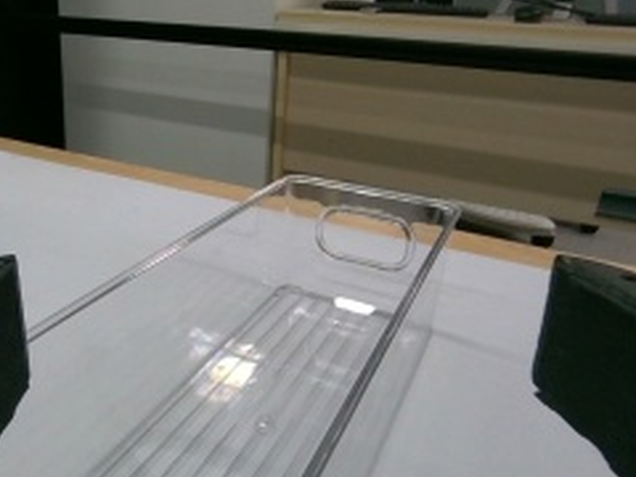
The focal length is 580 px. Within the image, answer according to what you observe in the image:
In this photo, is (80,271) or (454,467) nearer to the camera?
(454,467)

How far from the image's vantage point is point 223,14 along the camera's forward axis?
1.49 m

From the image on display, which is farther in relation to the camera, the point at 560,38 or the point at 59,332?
the point at 560,38

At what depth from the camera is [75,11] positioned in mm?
1639

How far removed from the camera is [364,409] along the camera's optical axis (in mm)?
174

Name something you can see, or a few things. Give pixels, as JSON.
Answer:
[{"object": "clear tray", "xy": [253, 377]}]

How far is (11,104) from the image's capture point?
4.837ft

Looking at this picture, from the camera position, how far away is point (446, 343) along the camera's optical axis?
324mm

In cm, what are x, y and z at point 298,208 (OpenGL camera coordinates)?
(-1.2, 1.8, -33.5)

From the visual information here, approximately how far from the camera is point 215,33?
1218mm

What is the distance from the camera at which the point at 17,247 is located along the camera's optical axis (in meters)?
0.38

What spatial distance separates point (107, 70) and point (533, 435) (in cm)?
171.2

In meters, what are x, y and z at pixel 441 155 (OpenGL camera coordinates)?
(0.295, 0.205, -1.478)

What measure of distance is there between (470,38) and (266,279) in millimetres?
1151

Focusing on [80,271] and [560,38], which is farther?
[560,38]

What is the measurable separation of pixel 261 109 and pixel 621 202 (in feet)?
2.89

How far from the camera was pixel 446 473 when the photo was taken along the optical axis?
23.4 cm

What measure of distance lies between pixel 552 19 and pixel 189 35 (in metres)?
0.85
